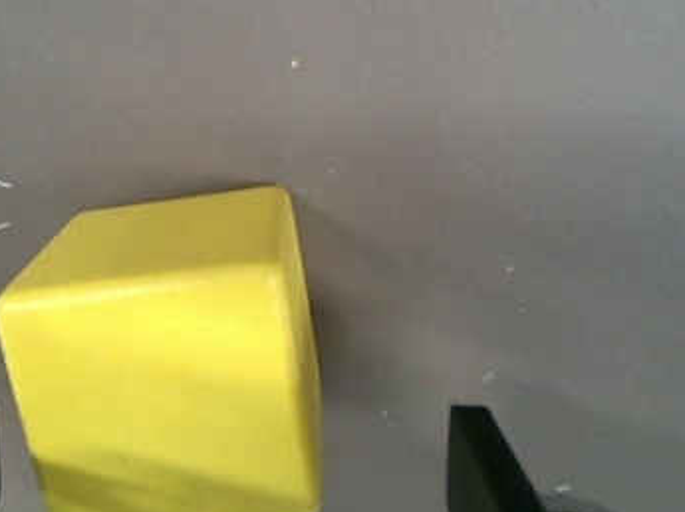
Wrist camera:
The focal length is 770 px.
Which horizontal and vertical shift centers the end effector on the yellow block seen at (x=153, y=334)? left: 0.4 inches / up: 1.3 inches
